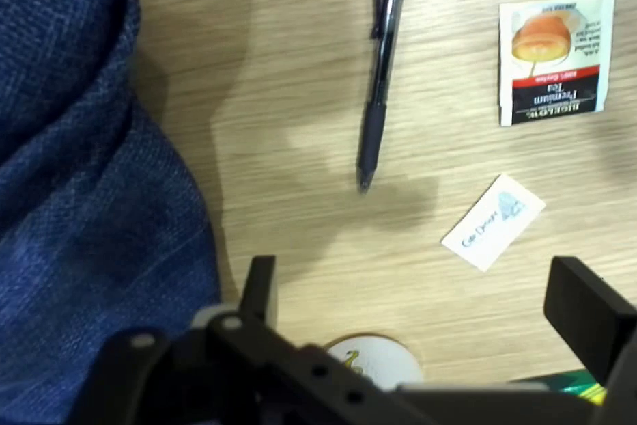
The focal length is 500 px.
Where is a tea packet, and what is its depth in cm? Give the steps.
Position in the image: (556, 30)
Edge pixels: (500, 56), (610, 56)
Apparent size = 610 - 500 = 110 px
True size ≈ 5.8 cm
Depth = focal length × true size / apparent size = 500 × 5.8 / 110 = 26.4 cm
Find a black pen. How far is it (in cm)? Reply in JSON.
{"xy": [392, 5], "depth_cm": 24.6}
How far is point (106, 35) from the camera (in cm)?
20.0
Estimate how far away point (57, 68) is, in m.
0.192
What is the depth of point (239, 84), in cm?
26.7
